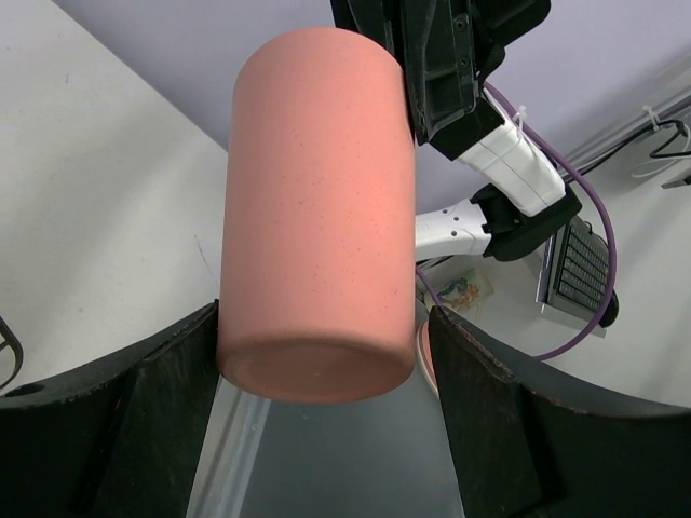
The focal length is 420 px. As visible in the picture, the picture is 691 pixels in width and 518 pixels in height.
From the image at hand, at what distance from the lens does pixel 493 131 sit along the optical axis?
1.240 feet

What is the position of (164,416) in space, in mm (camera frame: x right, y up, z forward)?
(-42, -36, 98)

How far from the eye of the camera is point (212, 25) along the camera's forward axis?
65.0cm

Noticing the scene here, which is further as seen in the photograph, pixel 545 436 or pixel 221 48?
pixel 221 48

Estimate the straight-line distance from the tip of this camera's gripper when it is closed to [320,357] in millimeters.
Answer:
30

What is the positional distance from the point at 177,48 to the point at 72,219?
1.202 ft

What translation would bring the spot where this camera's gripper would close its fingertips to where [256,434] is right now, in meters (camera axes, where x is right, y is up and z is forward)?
(-0.097, -0.184, 0.343)

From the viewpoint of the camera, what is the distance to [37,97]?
0.51m

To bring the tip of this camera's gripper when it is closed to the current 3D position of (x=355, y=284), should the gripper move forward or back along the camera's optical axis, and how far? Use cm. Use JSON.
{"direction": "back", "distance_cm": 3.0}

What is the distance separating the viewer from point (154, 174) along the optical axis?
59.0 cm

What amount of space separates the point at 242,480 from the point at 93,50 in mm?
636

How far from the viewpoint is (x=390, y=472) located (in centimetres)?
62.3

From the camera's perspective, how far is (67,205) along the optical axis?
469 mm

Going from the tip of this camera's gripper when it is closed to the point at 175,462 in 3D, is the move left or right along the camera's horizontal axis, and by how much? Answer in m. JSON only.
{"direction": "left", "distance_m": 0.036}

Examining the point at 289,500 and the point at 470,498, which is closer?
the point at 470,498

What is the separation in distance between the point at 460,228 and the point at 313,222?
0.44 m

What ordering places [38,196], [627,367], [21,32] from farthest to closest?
[627,367], [21,32], [38,196]

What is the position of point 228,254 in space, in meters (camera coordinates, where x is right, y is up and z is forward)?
(-0.037, 0.002, 0.135)

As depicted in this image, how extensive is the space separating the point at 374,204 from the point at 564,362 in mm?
1202

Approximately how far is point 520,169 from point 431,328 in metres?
0.35

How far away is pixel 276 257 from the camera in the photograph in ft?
0.40

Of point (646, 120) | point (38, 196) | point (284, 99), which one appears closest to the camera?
point (284, 99)

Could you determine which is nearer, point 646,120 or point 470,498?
point 470,498

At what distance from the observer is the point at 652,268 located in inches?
36.40

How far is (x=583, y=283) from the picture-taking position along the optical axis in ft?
2.34

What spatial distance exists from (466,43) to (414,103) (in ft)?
0.27

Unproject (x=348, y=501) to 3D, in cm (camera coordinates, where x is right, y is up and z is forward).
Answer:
(0.5, -30.9, 54.0)
